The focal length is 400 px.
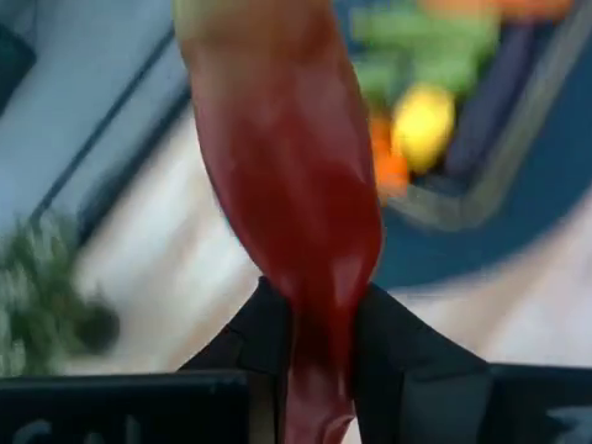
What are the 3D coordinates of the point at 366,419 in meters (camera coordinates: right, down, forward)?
(0.014, 0.039, 0.080)

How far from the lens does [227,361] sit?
0.06 metres

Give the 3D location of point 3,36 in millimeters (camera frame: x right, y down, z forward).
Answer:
(-1656, -1051, 2149)

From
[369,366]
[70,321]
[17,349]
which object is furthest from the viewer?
[70,321]

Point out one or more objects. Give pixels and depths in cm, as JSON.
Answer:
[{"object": "red pepper", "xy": [287, 186], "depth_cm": 8.3}]

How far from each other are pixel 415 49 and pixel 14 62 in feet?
8.78

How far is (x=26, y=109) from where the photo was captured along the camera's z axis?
2178mm

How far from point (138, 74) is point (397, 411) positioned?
2.12 metres

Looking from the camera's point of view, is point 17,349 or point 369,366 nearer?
point 369,366

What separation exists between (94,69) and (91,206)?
6.358 ft

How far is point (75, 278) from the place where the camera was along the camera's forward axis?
0.32 meters

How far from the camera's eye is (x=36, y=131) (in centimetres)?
207.0

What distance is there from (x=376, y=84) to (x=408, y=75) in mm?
28

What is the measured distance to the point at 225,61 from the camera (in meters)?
0.08

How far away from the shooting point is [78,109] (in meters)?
1.99

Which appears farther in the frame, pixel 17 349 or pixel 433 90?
pixel 433 90

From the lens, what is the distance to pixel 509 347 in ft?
0.96

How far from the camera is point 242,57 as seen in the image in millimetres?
78
